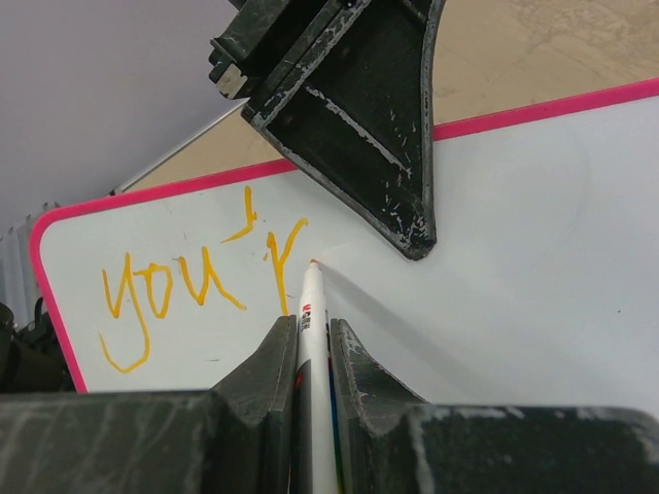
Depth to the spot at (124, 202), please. 8.1 inches
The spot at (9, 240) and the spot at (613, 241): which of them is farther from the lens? The spot at (9, 240)
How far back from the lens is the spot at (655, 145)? 6.1 inches
